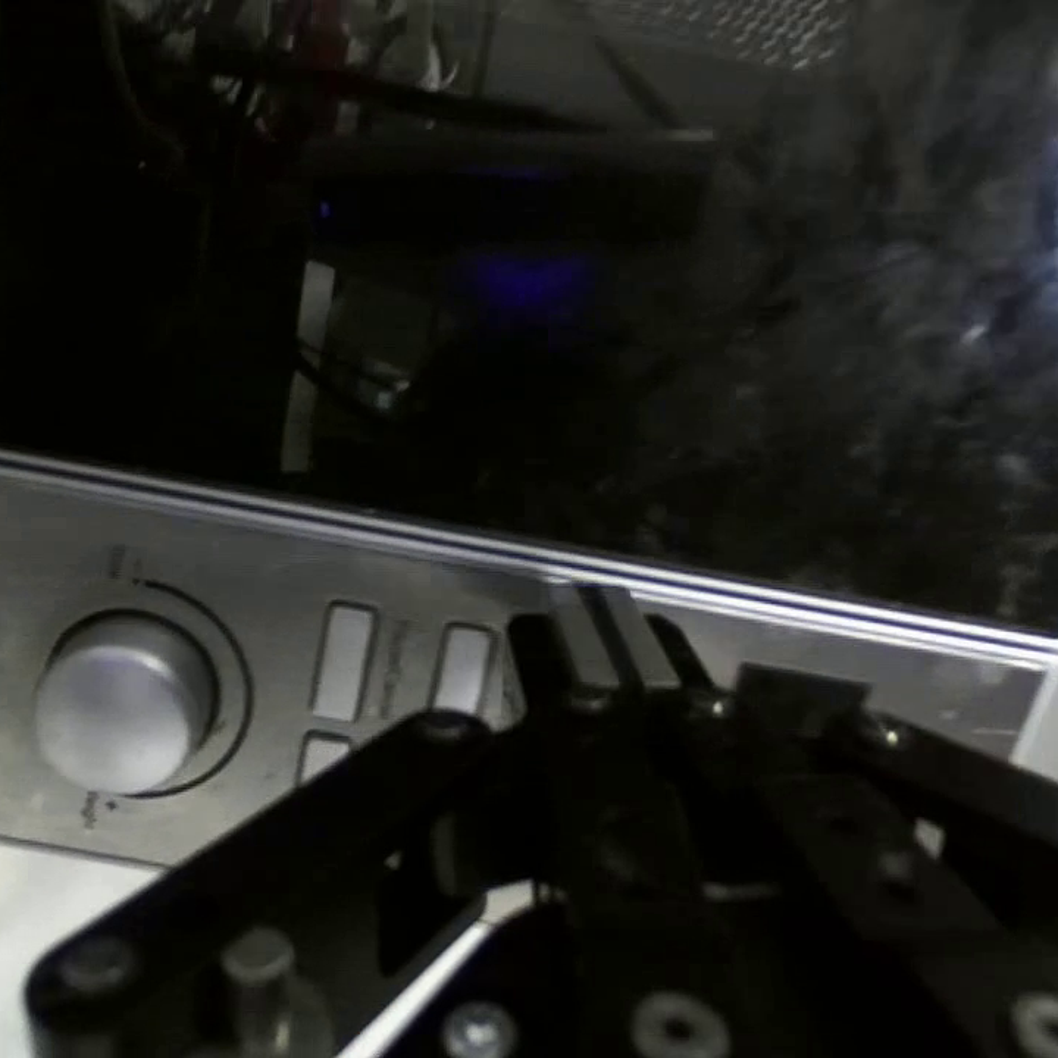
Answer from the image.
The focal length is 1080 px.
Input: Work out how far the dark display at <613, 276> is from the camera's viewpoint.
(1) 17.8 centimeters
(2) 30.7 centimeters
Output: 1
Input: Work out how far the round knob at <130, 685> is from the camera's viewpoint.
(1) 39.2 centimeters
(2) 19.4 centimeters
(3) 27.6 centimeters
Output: 2
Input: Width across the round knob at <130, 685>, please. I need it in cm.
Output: 3.0 centimeters
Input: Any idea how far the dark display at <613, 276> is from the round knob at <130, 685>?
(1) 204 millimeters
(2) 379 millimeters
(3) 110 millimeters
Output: 3
